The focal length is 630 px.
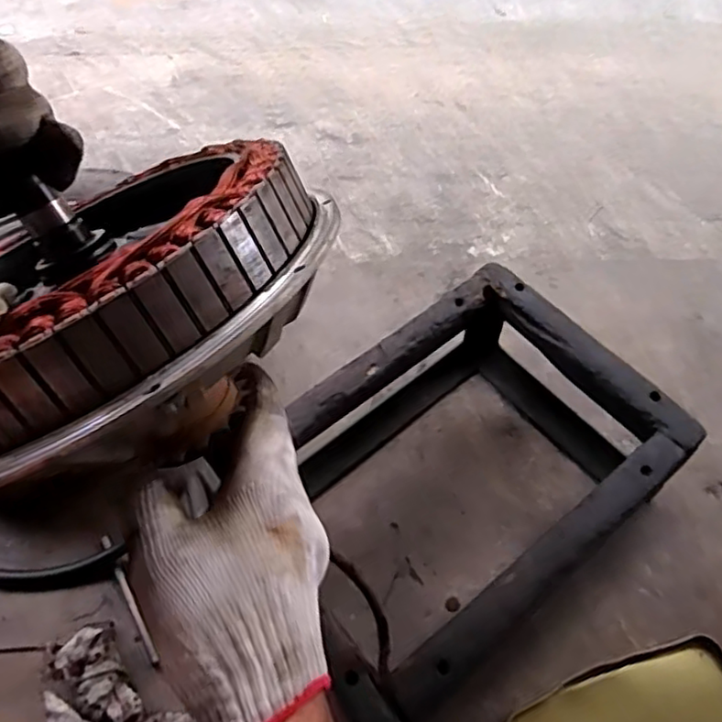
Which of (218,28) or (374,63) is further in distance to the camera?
(218,28)

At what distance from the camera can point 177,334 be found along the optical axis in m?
0.204

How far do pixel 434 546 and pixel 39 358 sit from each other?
1.720ft

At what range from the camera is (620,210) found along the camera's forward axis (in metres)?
0.926

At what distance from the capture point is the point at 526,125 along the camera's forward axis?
1.111m

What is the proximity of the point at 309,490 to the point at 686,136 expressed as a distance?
0.942 metres

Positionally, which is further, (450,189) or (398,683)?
(450,189)

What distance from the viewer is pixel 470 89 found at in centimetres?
123.9

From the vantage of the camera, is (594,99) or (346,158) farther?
(594,99)

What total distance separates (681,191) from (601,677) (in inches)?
29.06

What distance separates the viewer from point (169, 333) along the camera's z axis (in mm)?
202

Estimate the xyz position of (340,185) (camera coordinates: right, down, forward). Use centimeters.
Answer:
(-3.3, -28.2, 98.7)

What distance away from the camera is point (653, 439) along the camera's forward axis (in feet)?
1.724

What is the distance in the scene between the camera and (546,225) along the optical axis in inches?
35.97

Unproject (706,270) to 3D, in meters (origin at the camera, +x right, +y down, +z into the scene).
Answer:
(0.469, -0.124, 0.841)

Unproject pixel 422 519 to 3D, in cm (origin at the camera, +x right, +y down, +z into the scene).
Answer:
(6.4, 16.3, 66.3)

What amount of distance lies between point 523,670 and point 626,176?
755mm

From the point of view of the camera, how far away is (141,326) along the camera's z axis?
0.197m

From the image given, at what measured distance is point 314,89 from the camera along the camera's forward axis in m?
1.231

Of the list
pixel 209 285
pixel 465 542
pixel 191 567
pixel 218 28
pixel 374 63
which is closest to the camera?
pixel 209 285

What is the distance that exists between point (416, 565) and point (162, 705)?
0.847ft

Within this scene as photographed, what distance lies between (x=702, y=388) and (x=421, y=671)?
491 mm

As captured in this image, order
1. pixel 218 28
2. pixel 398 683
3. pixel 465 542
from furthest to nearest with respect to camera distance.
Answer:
pixel 218 28 → pixel 465 542 → pixel 398 683
